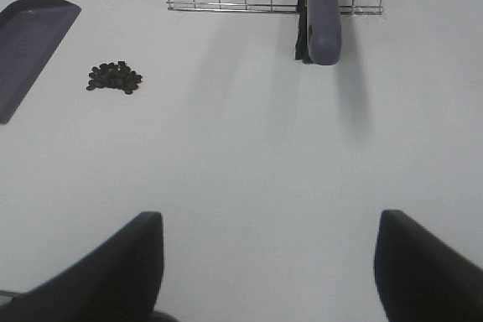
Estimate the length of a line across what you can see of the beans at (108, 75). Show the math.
Physical size ≈ 6.7 cm
Edge pixels: (89, 74), (142, 79)
Apparent size = sqrt((142 - 89)^2 + (79 - 74)^2) = 53 px
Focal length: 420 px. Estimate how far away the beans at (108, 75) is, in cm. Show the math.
Depth = focal length * physical size / apparent size = 420 * 6.7 / 53 = 53.1 cm
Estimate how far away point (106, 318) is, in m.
0.082
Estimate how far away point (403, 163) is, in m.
0.412
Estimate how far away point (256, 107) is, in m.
0.471
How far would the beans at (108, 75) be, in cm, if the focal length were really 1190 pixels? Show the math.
Depth = focal length * physical size / apparent size = 1190 * 6.7 / 53 = 150.4 cm
